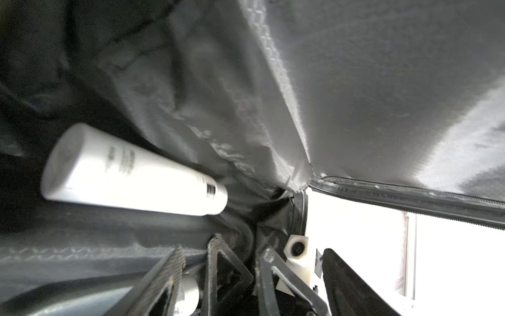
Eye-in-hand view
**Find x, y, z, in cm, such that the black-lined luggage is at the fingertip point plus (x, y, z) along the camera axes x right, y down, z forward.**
[7.3, -9.0, 0.4]

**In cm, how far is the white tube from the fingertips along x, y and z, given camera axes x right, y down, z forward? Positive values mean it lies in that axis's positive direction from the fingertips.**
[-7.3, -4.1, 1.4]

